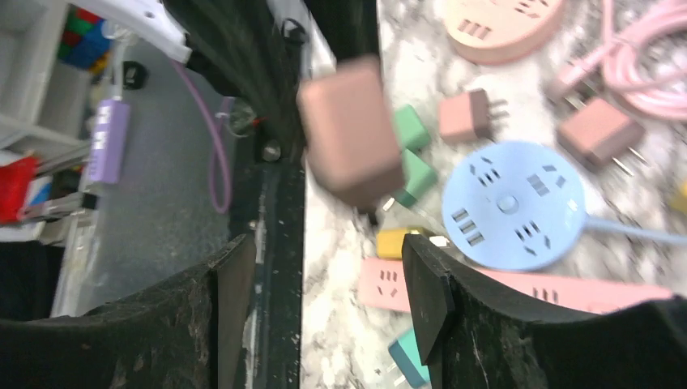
Should the end effector go left or right so it's aligned with the round blue socket at column 514, row 212? Answer: right
What is the fingertip distance to the pink power strip at column 592, row 296 (inches)? Leave out the unit. Answer: 8.2
Tell me the sideways distance I'd have to cover to line up with the teal plug at column 413, row 138. Report lengths in inches. Leave out the unit. Use signs: + is right. Answer: 3.0
How far is the brown plug at column 354, row 150 from where the fingertips are (inches)? Leave out the unit. Answer: 2.1
